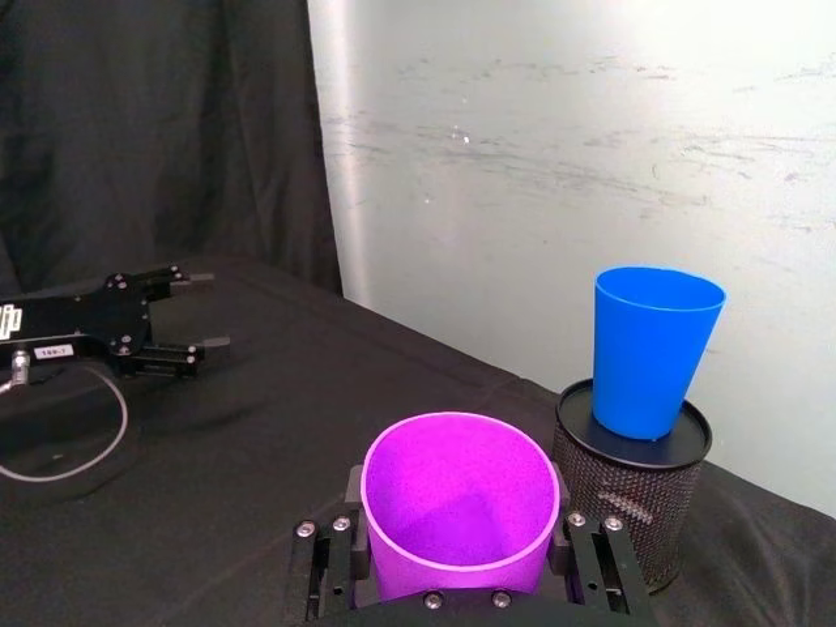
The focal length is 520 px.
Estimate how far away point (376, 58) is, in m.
0.893
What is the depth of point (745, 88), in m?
0.544
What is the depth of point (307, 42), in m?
0.877
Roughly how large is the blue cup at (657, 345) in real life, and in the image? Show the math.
True span ≈ 9.6 cm
Opposite edges: (653, 440), (661, 267)
Span in the image = √((661 − 653)² + (440 − 267)²) = 173 px
